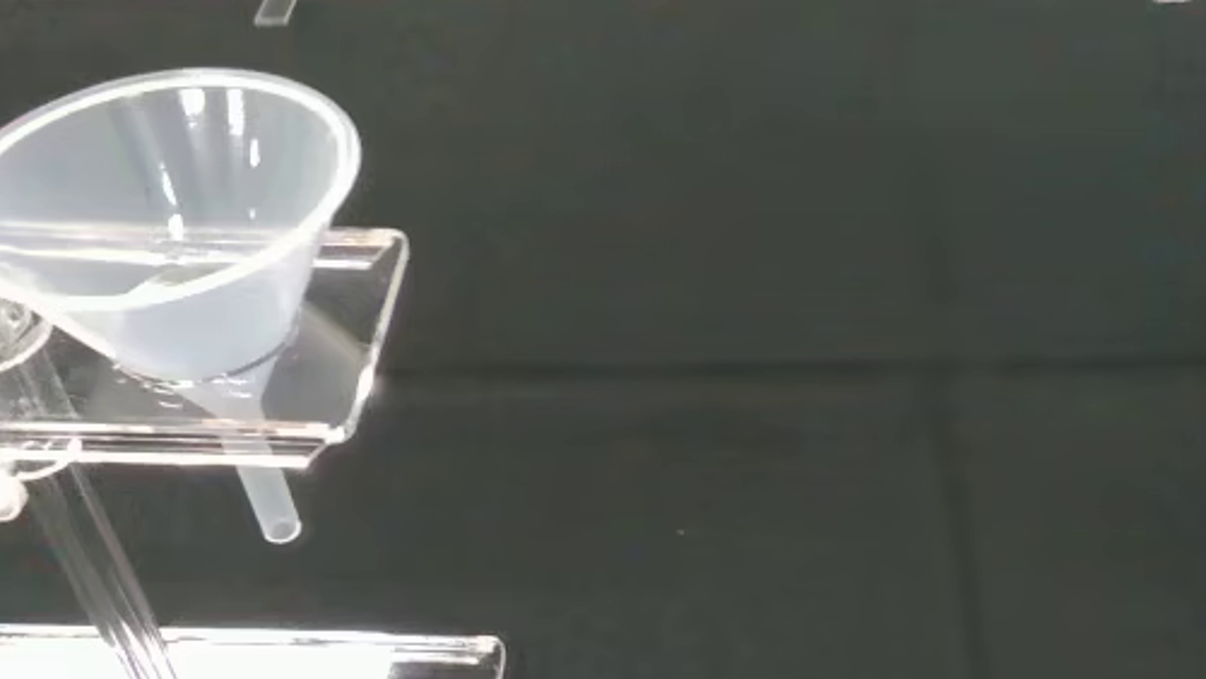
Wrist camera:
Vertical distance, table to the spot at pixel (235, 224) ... 20 cm
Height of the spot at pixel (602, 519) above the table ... 0 cm
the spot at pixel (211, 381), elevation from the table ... 19 cm
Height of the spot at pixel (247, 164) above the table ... 21 cm
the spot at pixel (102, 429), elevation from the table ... 18 cm
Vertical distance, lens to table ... 41 cm
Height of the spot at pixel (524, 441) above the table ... 0 cm
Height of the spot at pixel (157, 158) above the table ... 21 cm
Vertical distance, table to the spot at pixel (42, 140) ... 22 cm
